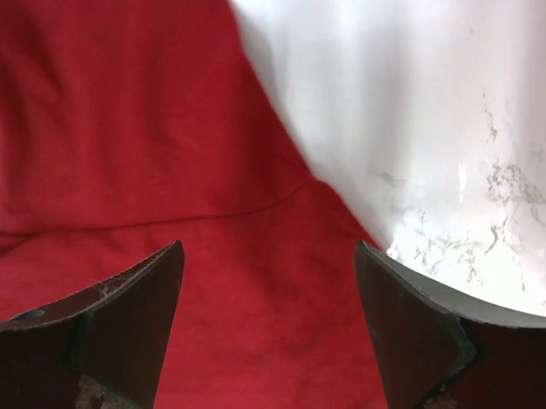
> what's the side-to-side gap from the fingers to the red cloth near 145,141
65mm to the left
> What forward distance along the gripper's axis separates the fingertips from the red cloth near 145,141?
61mm
